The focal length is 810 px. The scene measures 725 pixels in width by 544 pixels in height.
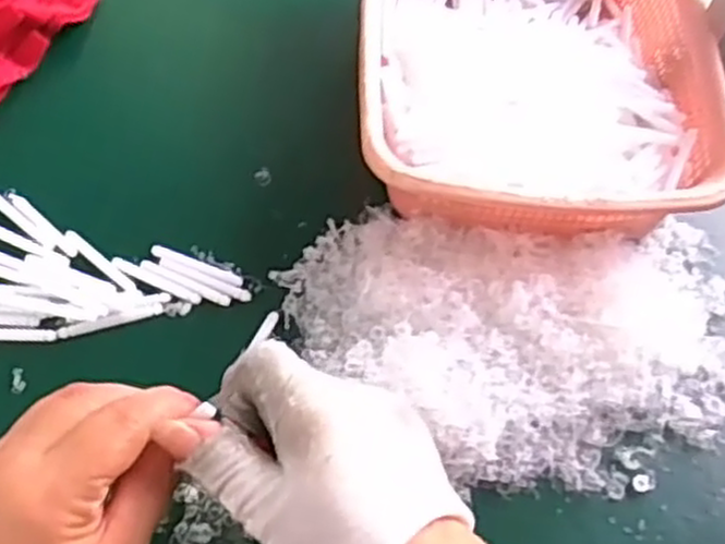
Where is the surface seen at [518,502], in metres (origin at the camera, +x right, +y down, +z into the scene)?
(0.081, 0.119, 0.422)

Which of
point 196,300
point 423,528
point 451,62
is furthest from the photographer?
point 451,62

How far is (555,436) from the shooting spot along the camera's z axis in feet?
1.416

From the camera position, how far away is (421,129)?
490 millimetres

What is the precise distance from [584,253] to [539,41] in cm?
17.9

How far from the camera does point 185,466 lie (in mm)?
314

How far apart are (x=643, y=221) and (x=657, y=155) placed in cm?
4.1

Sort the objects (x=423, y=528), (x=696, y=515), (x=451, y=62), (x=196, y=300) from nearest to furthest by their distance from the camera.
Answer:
(x=423, y=528), (x=696, y=515), (x=196, y=300), (x=451, y=62)

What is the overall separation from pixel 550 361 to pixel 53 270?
29.0 cm

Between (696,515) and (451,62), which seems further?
(451,62)

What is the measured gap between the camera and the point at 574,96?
53.2 cm

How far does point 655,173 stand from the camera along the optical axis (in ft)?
1.613

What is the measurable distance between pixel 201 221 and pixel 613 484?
281 millimetres

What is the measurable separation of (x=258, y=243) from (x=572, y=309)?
188 millimetres

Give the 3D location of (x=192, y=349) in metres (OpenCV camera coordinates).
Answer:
(-0.097, 0.044, 0.457)

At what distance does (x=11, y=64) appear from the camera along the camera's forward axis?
0.550 meters

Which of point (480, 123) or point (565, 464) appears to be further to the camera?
point (480, 123)

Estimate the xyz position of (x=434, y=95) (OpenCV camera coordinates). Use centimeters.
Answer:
(4.5, -11.2, 51.7)

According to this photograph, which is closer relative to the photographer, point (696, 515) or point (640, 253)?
point (696, 515)

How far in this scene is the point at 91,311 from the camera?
1.494 ft

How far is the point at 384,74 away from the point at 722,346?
0.264 meters

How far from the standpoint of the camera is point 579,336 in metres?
0.445

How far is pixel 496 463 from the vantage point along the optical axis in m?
0.422
